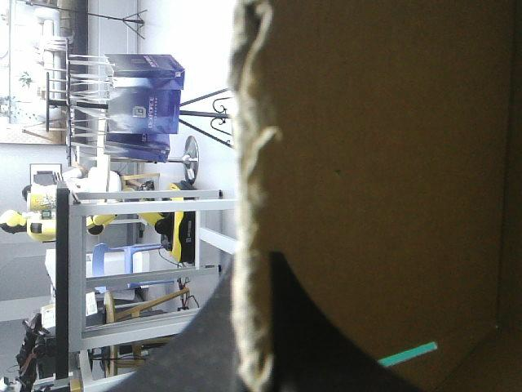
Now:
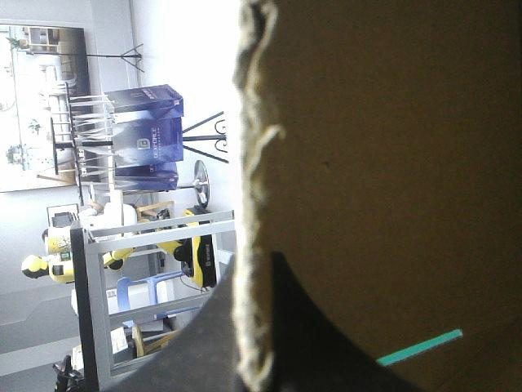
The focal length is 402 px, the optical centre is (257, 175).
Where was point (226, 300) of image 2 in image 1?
on the gripper
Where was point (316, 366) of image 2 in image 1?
on the gripper
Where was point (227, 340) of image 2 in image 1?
on the gripper
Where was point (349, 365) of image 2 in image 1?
on the gripper
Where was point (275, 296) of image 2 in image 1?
on the gripper
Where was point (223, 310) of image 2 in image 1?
on the gripper
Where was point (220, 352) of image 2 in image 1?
on the gripper
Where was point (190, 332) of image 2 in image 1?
on the gripper
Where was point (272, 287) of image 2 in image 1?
on the gripper
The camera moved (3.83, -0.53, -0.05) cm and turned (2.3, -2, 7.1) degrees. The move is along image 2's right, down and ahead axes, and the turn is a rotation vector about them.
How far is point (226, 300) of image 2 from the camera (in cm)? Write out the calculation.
In image 1: it moves with the camera, so can't triangulate
Estimated depth ≈ 8.8 cm
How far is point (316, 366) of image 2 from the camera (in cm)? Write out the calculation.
In image 1: it moves with the camera, so can't triangulate
Estimated depth ≈ 6.5 cm
